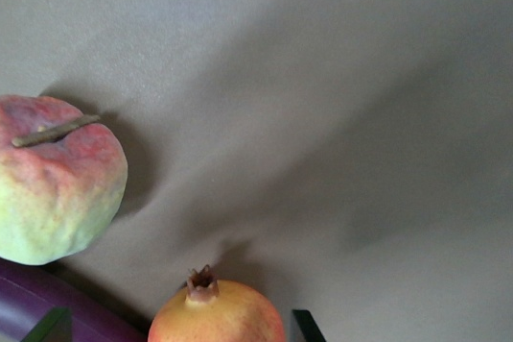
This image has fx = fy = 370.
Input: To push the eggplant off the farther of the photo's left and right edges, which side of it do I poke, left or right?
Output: Left
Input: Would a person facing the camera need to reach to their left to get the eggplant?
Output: No
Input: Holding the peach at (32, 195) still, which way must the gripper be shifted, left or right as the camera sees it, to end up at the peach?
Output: Left
